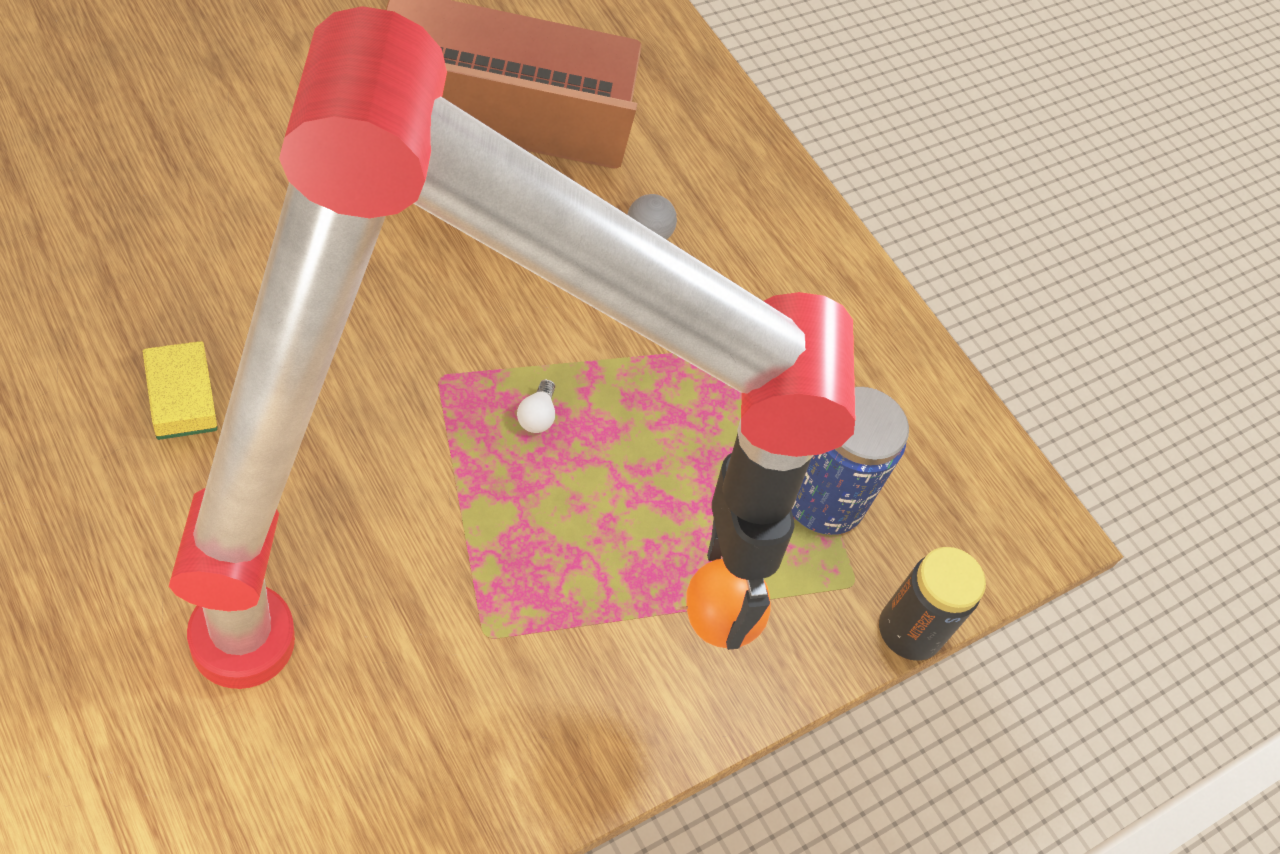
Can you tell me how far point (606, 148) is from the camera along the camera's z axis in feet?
5.150

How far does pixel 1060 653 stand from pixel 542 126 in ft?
4.520

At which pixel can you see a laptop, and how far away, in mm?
[540, 60], 1692 mm

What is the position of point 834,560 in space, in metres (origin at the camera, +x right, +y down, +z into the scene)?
(0.197, 0.135, 1.400)

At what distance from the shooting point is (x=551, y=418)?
1401 mm

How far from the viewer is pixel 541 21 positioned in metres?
1.729

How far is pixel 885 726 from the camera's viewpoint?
7.358 ft

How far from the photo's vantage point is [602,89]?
5.518 ft

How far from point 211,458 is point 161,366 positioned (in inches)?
4.09

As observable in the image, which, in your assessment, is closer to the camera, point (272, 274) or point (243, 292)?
point (272, 274)

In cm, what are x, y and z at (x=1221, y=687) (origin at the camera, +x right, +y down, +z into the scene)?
(100.2, 44.9, 238.4)

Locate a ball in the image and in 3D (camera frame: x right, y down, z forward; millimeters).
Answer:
(654,214), at (16, -236, 1536)

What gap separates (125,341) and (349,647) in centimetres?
40.7

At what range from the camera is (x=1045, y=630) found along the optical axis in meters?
2.386

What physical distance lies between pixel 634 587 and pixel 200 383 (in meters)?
0.469

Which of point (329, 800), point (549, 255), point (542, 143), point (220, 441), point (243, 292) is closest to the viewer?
point (549, 255)

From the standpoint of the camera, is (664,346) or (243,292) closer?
(664,346)

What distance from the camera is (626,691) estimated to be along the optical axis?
1290 millimetres

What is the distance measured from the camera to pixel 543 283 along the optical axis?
1527 millimetres
